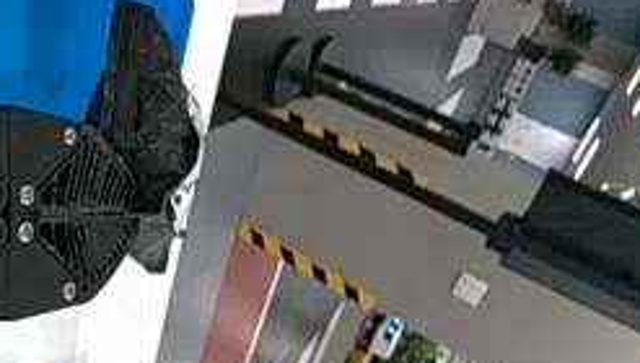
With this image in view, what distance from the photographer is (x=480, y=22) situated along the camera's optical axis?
6.545m

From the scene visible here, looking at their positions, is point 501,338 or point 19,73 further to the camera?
point 501,338

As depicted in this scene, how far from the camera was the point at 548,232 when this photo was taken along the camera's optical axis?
156.3 cm

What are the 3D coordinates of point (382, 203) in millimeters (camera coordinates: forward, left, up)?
(2546, -279, -102)

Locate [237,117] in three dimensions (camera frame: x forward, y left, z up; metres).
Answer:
(2.375, 0.350, 0.265)

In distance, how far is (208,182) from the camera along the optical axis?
2408 mm

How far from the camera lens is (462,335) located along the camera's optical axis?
255.9 centimetres

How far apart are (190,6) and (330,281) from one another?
249.2 cm

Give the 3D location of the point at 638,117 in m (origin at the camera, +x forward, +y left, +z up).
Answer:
(8.526, -4.801, 0.952)

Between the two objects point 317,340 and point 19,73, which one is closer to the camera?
point 19,73

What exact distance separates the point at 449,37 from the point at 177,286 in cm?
404.9

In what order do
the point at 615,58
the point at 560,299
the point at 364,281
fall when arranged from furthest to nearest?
the point at 615,58 > the point at 364,281 > the point at 560,299

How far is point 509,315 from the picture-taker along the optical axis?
2444mm

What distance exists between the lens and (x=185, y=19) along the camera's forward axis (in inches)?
14.58

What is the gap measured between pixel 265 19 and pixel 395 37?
1870 millimetres

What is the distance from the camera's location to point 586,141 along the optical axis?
11515 mm

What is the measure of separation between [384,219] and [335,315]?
4906 mm

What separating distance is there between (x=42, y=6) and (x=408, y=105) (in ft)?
7.856

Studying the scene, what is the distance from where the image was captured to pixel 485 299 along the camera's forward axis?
2468 millimetres

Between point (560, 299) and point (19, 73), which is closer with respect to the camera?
point (19, 73)

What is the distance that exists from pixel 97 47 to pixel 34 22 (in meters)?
0.040

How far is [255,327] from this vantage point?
13.969 ft

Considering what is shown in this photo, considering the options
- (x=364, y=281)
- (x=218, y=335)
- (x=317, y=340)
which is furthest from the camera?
(x=317, y=340)
